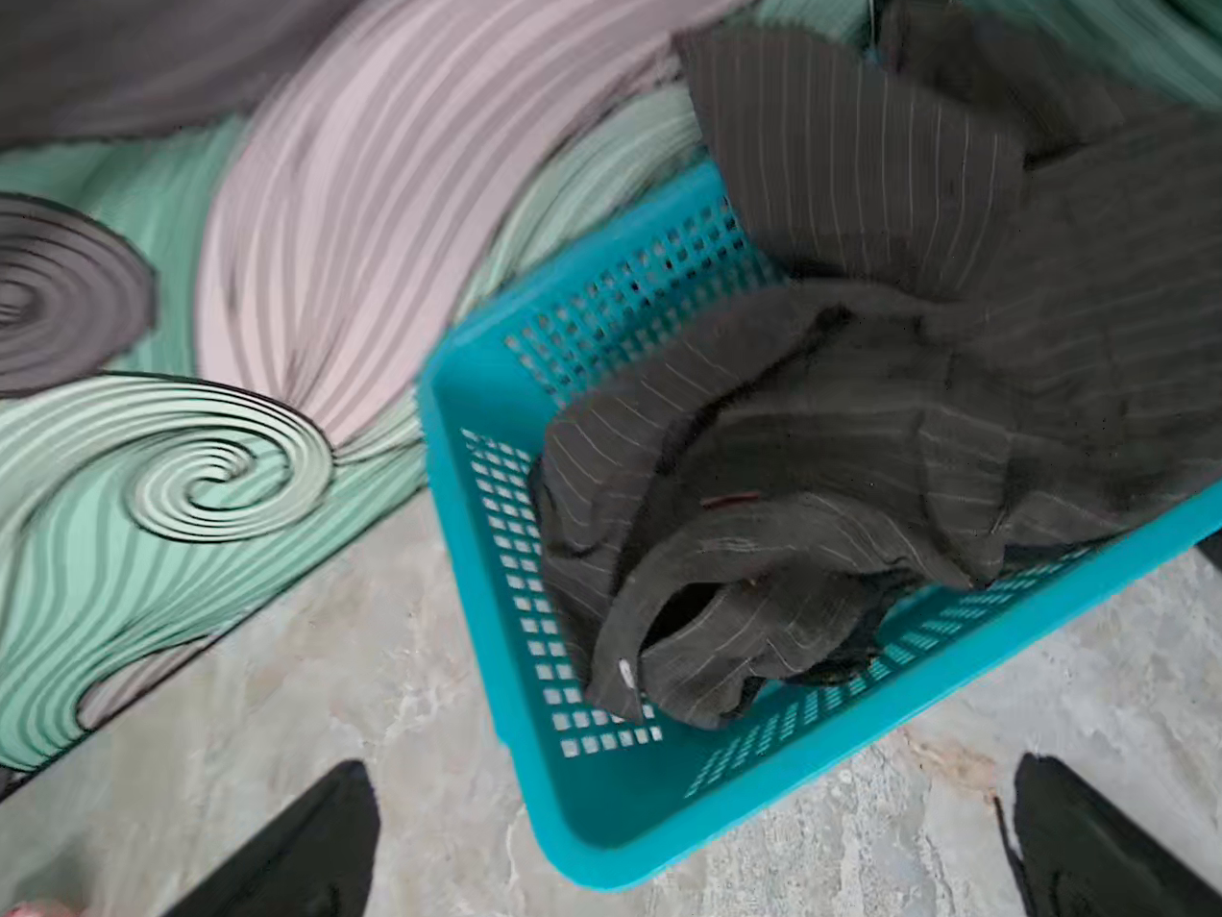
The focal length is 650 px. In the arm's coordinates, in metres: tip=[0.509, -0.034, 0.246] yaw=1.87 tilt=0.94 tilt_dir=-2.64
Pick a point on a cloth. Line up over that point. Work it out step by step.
Cloth: at (1072, 307)
Going straight down, the gripper lands at: (800, 770)
Offset right in the image ≈ 0.125 m
Offset up in the image ≈ 0.162 m
Image right, in the arm's axes = (cos(yaw), sin(yaw)) = (cos(1.87), sin(1.87)) = (-0.295, 0.956)
Image up, in the arm's axes = (-sin(yaw), cos(yaw)) = (-0.956, -0.295)
Move = offset right × image right + offset up × image up = 0.125 × (-0.295, 0.956) + 0.162 × (-0.956, -0.295) = (-0.192, 0.072) m
New position = tip + move = (0.509, -0.034) + (-0.192, 0.072) = (0.317, 0.038) m
Length of the move = √((-0.192)² + 0.072²) = 0.205 m
Lined up before the move (within 0.02 m)? 0.205 ≥ 0.02, so no
